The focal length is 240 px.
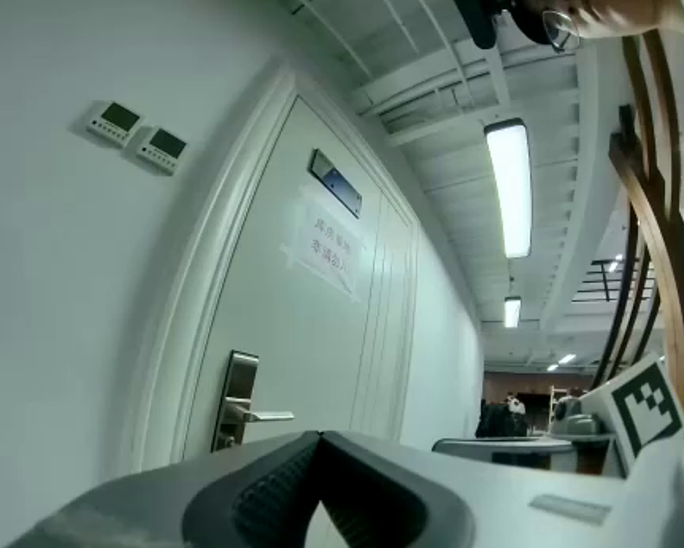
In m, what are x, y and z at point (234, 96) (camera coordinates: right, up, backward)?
(-0.265, 0.479, -0.528)

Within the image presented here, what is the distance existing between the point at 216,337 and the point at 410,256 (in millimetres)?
1066

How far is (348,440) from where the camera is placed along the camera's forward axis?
3.29 inches

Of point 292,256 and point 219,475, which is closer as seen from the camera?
point 219,475

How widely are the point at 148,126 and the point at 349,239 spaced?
664mm

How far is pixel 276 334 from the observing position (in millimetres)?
551

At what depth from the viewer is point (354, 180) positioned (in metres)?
0.94

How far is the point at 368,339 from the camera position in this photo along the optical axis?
867 mm

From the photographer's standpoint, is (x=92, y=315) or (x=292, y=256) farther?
(x=292, y=256)

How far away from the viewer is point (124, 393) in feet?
0.86

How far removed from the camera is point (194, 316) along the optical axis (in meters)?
0.39

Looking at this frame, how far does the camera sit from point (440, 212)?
6.073 feet

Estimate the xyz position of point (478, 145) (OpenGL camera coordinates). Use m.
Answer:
(0.808, 0.764, -1.284)

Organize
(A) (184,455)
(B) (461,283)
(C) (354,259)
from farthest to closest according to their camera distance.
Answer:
(B) (461,283) → (C) (354,259) → (A) (184,455)

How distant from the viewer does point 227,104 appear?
0.51 meters

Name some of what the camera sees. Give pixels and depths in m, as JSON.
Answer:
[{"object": "lock plate", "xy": [235, 399], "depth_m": 0.425}]

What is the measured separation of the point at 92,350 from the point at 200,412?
0.23 m

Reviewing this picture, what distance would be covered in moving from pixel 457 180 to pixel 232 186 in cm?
154.5
